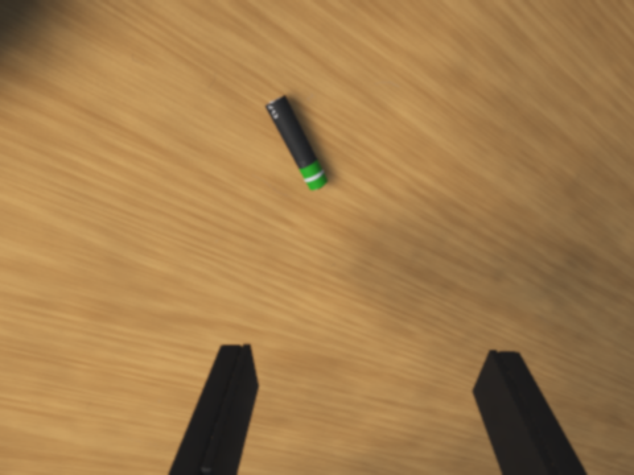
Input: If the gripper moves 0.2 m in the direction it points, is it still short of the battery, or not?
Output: No
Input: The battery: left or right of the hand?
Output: Left
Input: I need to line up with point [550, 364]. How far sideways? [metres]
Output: 0.167 m to the right
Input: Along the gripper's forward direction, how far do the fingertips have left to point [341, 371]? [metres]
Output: 0.077 m
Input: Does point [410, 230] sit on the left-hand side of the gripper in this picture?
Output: No
